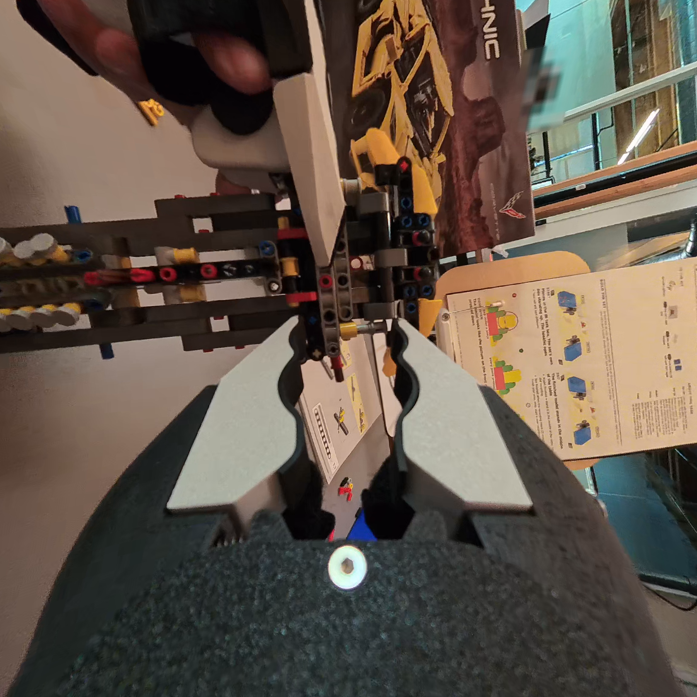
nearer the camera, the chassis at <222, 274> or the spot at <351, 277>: chassis at <222, 274>
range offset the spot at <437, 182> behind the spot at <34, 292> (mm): 292
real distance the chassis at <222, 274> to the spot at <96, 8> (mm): 107
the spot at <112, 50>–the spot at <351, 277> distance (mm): 128
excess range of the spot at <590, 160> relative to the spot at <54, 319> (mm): 3751
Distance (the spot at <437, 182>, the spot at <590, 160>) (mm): 5005
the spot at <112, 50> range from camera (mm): 125
